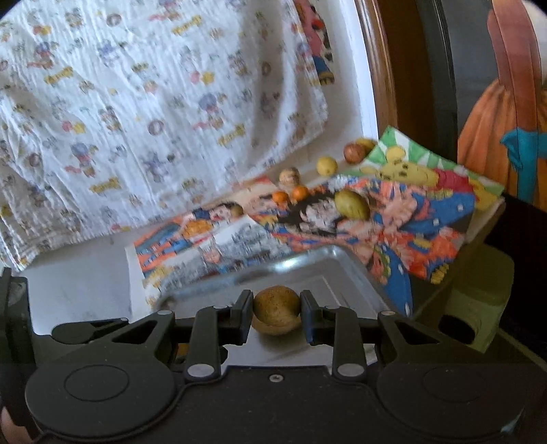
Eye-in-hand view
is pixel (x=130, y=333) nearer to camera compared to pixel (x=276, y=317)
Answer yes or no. yes
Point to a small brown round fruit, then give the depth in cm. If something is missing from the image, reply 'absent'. (x=276, y=307), 12.5cm
